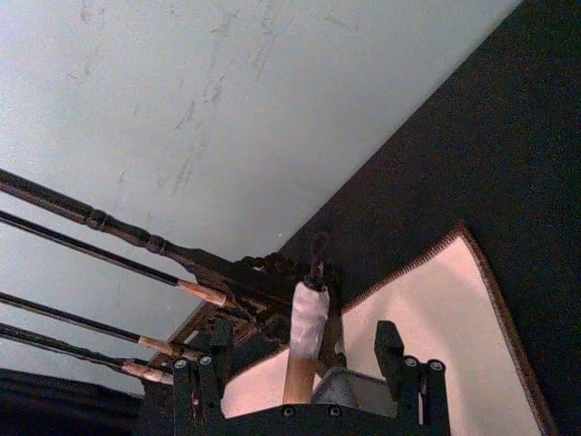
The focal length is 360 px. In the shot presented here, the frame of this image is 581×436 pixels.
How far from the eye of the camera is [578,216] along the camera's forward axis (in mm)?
172

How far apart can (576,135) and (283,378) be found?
0.297 metres

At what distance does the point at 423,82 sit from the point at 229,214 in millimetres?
268

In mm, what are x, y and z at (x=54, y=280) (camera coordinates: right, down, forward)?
(-397, 104, 600)

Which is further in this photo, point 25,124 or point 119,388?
point 119,388

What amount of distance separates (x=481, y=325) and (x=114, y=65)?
1.155 feet

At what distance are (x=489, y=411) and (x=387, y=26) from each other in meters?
0.275

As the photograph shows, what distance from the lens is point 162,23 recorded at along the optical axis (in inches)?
11.57

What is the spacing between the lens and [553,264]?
0.174m

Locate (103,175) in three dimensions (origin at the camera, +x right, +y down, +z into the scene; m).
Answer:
(-0.218, -0.051, 0.420)

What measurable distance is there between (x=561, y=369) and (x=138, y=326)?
28.03 inches

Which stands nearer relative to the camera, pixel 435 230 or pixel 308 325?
pixel 308 325

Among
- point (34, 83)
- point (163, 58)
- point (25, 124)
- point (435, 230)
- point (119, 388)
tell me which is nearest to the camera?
point (435, 230)

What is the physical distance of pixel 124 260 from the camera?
0.809 feet

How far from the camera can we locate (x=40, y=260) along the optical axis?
557 millimetres

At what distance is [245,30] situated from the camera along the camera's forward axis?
11.65 inches

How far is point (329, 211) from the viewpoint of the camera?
40.4cm

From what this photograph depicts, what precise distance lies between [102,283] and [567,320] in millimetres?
626

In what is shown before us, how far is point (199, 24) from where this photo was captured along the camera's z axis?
29.4cm

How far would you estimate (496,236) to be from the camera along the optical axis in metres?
0.206

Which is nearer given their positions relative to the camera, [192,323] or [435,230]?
[435,230]

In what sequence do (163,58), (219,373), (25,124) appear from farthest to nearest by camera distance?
(25,124) → (163,58) → (219,373)

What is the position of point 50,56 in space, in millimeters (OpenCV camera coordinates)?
(-214, -146, 318)
